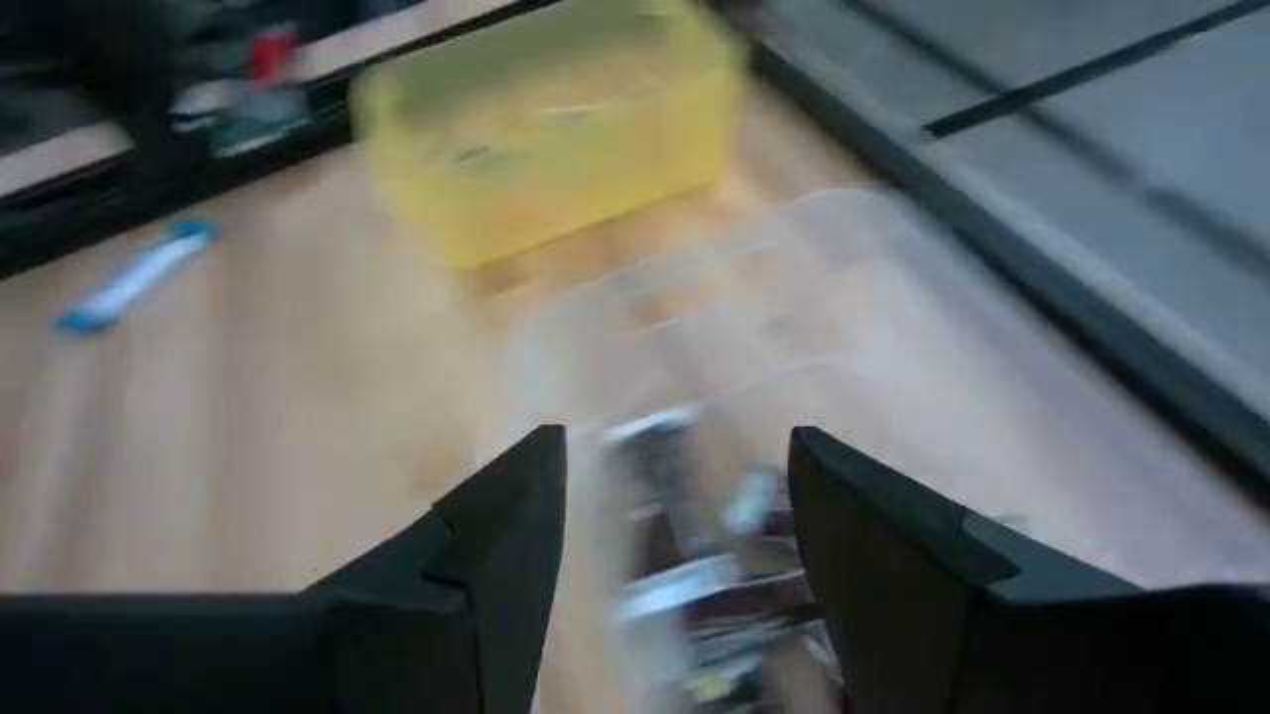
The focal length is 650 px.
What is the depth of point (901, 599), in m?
0.07
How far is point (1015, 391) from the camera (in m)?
0.25
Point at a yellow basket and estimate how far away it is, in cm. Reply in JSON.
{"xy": [501, 177], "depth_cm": 31.1}
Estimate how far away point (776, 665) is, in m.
0.20
